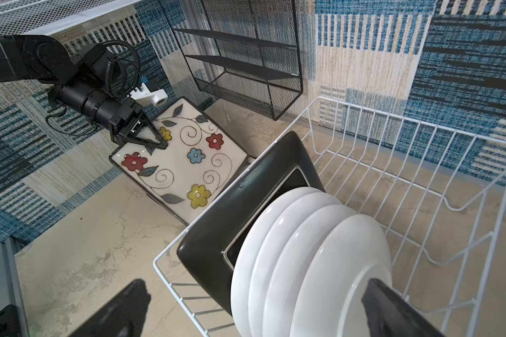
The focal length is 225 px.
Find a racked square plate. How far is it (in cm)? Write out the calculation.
Position in the image: (252, 205)
Edge pixels: (199, 285), (303, 146)
Apparent span = sqrt((303 - 199)^2 + (285 - 146)^2) = 174 px
True span: about 19.7 cm
Distance from the camera = focal length * true span / apparent span = 225 * 19.7 / 174 = 25.5 cm
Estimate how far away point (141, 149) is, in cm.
47.4
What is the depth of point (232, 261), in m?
0.24
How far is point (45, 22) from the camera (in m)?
0.47
